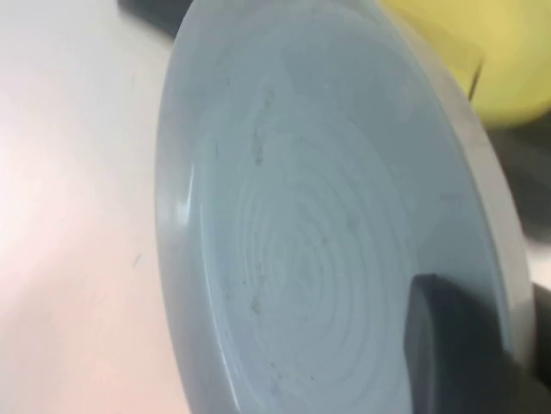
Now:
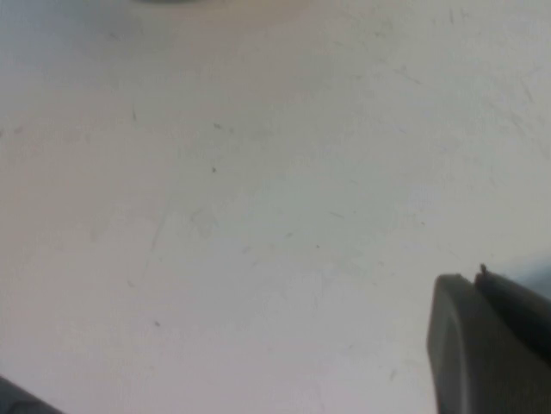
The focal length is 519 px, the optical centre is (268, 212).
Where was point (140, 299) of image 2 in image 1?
out of view
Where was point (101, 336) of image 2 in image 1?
out of view
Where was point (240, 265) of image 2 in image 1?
out of view
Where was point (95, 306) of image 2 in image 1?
out of view
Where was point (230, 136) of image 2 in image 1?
out of view
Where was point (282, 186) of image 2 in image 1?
out of view
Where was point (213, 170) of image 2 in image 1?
out of view
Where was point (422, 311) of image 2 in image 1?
out of view
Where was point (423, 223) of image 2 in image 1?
out of view
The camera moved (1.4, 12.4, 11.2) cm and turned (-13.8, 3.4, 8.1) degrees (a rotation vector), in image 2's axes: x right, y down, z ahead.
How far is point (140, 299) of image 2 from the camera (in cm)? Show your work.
Same point in image 1: out of view, so can't triangulate
Depth ≈ 30.3 cm
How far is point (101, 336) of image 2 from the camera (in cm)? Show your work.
Same point in image 1: out of view, so can't triangulate
Depth ≈ 30.6 cm
